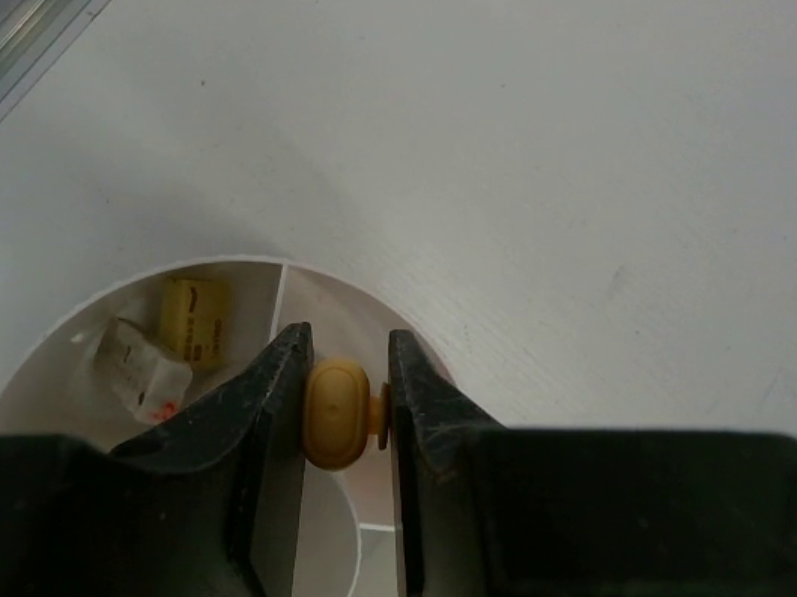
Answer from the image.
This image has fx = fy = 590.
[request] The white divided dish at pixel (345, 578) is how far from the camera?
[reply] 15.3 cm
